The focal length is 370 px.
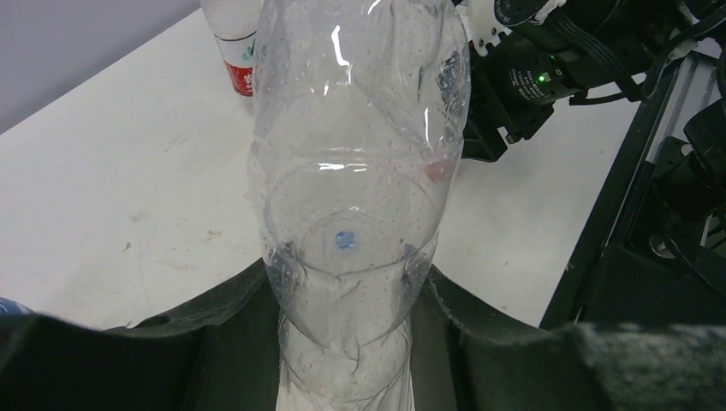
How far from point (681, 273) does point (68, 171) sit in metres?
0.746

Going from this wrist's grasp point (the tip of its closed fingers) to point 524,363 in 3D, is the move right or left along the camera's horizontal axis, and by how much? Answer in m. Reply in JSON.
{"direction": "right", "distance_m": 0.025}

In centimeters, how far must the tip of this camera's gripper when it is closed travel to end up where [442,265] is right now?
28.4

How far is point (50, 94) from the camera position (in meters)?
0.536

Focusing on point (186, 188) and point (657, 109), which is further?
point (657, 109)

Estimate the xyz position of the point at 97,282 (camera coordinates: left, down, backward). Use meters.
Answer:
(0.288, 0.079, -0.400)

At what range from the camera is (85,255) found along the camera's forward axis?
0.415m

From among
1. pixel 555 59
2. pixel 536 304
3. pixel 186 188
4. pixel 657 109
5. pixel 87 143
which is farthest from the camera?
pixel 657 109

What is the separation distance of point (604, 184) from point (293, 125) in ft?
1.655

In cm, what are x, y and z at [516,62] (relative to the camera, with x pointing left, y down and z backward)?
(-12.3, -11.7, -29.2)

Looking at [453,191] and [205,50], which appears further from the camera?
[205,50]

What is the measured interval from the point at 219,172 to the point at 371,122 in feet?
1.402

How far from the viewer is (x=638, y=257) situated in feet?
1.368

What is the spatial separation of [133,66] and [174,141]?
0.597ft

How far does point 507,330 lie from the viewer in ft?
0.225

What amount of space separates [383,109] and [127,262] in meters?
0.428

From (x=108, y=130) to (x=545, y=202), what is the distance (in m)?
0.588

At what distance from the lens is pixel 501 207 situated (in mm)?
451

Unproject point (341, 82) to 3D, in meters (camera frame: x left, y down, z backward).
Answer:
(0.005, -0.029, -0.085)

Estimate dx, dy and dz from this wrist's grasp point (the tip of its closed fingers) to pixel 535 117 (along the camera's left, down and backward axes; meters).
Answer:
(-0.161, -0.099, -0.179)

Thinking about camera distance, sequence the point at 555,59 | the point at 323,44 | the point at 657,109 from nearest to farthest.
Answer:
the point at 323,44 → the point at 555,59 → the point at 657,109

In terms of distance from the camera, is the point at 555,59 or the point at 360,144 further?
the point at 555,59

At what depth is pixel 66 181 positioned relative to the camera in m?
0.465

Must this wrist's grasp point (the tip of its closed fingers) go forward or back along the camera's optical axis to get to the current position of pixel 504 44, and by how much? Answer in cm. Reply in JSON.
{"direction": "forward", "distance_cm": 15.0}

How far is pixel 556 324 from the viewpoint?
384 millimetres

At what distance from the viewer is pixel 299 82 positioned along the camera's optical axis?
0.087 m

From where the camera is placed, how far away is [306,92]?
8.7cm
